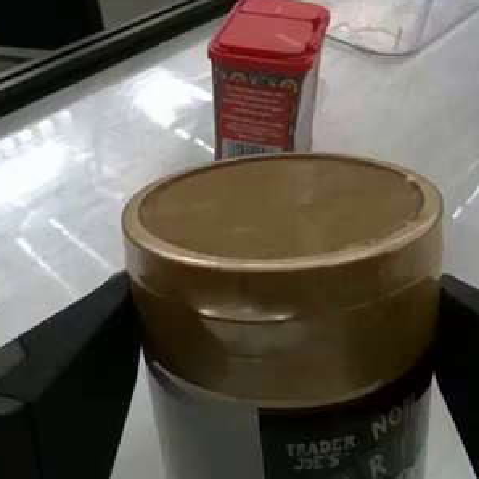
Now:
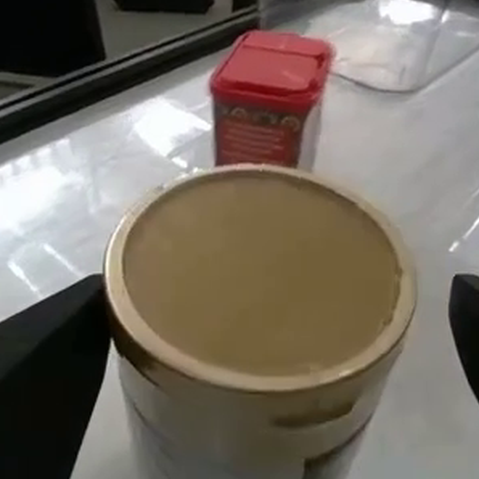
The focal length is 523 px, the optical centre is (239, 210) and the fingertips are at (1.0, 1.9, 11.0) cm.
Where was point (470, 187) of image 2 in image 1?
[470, 150]
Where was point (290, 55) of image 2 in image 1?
[286, 19]
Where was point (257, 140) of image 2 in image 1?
[257, 103]
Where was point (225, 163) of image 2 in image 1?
[226, 129]
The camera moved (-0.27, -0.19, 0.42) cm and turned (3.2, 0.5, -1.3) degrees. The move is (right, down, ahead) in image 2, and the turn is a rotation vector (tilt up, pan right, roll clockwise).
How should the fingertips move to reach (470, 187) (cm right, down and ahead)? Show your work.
In image 1: (470, 150)
Lens distortion: small
Without the rotation = (470, 150) rotated by (-3.2, -0.5, 1.3) degrees = (464, 185)
Disparity in x = 464 - 470 = -6 px, too small to triangulate
Depth ≈ 31.0 cm
Right of the camera = (x - centre x) · depth / focal length = (470 - 239) · 31.0 / 523 = 13.7 cm
Down from the camera = (y - centre y) · depth / focal length = (187 - 210) · 31.0 / 523 = -1.4 cm
From the fingertips = (right, down, depth) - fingertips = (13.7, -1.4, 31.0) - (1.0, 1.9, 11.0) = (12.7, -3.3, 20.0) cm
Between the fingers? no
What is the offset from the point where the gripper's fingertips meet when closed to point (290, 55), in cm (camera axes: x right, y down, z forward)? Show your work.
In image 1: (286, 19)
Lens distortion: small
Without the rotation = (286, 19) rotated by (-3.2, -0.5, 1.3) degrees = (284, 53)
Disparity in x = 284 - 290 = -6 px, too small to triangulate
Depth ≈ 24.2 cm
Right of the camera = (x - centre x) · depth / focal length = (290 - 239) · 24.2 / 523 = 2.4 cm
Down from the camera = (y - centre y) · depth / focal length = (55 - 210) · 24.2 / 523 = -7.2 cm
From the fingertips = (right, down, depth) - fingertips = (2.4, -7.2, 24.2) - (1.0, 1.9, 11.0) = (1.4, -9.1, 13.2) cm
Between the fingers? no
